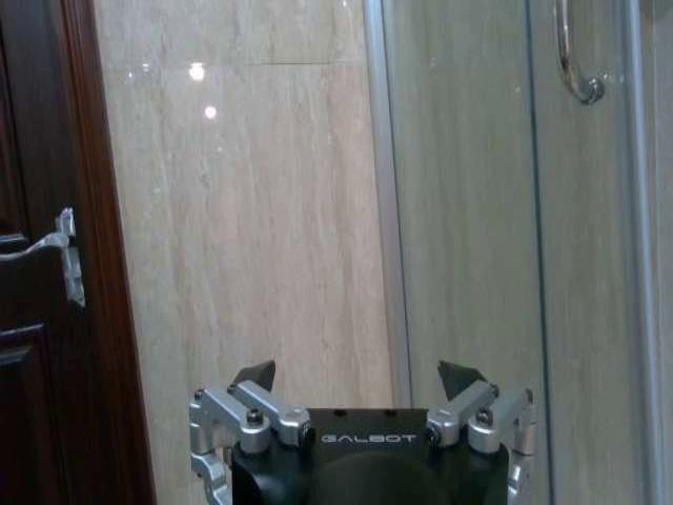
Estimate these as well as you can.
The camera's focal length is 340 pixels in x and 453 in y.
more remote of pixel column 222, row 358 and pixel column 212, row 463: pixel column 222, row 358
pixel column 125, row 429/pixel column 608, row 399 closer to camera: pixel column 608, row 399
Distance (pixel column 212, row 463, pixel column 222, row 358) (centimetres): 56.2
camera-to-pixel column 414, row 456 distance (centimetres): 12.3
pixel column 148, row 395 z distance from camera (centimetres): 64.1
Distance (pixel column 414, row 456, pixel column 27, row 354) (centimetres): 85.2
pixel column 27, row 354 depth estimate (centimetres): 67.3
